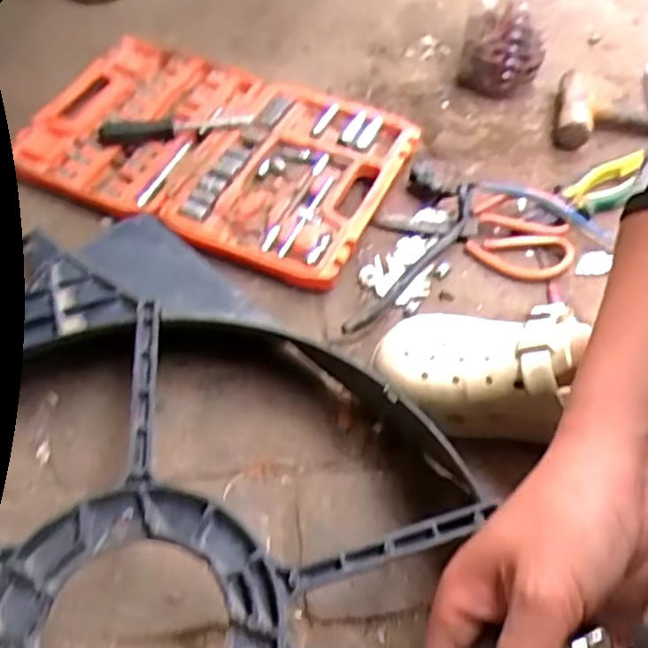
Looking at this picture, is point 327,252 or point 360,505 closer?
point 360,505

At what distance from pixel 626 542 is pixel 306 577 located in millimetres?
215

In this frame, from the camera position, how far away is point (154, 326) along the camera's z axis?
0.504 metres

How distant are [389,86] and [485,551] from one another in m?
0.721

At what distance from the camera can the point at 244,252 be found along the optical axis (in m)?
0.659

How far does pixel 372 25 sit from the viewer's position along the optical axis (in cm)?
101.3

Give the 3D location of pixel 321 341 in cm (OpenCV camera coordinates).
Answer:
(-0.2, 1.6, 62.5)

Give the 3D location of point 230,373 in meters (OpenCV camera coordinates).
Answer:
(-0.082, 0.043, 0.604)

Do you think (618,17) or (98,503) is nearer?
(98,503)

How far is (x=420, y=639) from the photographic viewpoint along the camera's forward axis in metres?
0.493

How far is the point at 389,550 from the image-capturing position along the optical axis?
414mm

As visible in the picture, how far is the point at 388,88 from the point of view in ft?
2.855

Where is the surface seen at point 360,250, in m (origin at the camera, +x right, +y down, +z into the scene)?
(0.037, -0.074, 0.685)

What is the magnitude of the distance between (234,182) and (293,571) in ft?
1.417

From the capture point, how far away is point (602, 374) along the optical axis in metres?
0.285

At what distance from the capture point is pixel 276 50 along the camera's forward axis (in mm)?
900

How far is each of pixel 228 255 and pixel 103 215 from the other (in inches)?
5.68

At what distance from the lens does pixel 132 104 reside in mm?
798

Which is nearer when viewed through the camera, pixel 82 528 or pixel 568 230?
pixel 82 528

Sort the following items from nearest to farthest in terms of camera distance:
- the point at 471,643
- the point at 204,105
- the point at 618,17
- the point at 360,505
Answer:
the point at 471,643 → the point at 360,505 → the point at 204,105 → the point at 618,17

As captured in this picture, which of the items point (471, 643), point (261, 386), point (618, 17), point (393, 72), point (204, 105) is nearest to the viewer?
point (471, 643)

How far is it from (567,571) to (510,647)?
3.4 cm

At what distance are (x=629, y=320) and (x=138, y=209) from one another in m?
0.528
